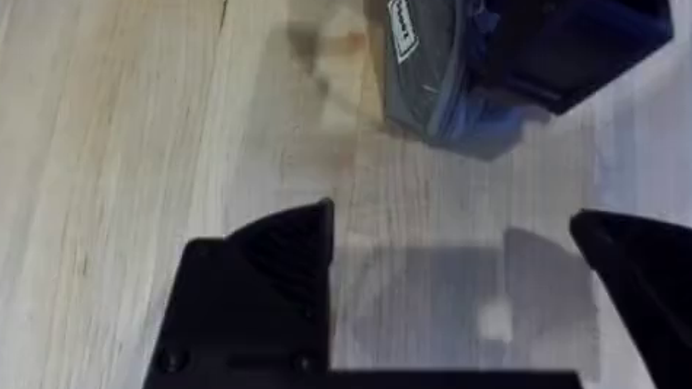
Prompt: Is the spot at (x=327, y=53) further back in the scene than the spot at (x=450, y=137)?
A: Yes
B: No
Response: A

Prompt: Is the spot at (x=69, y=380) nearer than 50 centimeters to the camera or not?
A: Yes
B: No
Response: A

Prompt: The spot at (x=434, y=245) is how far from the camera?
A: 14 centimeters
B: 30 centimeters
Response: B

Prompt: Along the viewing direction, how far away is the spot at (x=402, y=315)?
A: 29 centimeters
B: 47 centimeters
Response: A

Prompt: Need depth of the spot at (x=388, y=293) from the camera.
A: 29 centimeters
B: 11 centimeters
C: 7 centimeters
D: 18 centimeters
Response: A

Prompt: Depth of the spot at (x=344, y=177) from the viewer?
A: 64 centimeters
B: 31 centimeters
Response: B

